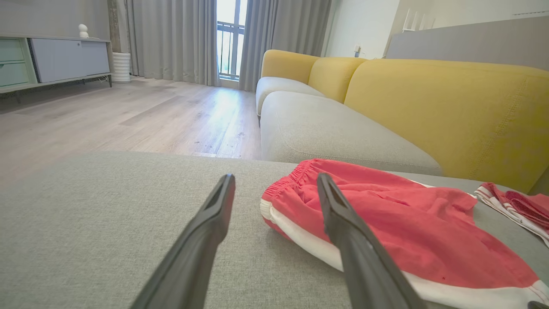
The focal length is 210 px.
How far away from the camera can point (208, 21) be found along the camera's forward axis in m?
3.041

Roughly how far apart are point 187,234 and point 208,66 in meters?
3.729

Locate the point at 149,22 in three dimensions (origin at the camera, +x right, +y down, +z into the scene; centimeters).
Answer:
(-182.0, -205.2, 295.8)

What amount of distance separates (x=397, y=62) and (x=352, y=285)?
53.30 inches

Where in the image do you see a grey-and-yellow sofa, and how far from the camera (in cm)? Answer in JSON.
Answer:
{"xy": [429, 98], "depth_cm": 82.5}

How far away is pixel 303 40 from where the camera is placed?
10.684 feet

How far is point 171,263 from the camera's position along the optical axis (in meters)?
0.063

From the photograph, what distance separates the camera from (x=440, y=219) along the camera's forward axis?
0.749 feet

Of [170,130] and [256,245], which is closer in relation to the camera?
[256,245]

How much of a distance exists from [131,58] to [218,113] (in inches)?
88.52

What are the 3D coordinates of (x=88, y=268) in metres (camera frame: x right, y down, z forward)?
(-0.159, 0.089, 0.172)

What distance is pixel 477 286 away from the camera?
19.9 cm

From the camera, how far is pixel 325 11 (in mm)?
3111

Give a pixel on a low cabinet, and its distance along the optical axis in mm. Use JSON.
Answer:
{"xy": [56, 60], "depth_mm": 1583}

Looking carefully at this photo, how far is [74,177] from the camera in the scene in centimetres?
29.4

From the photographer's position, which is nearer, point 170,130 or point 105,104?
point 170,130

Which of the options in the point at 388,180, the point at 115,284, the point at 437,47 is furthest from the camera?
the point at 437,47

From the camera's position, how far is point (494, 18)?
1.097 meters

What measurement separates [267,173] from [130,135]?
1290 mm
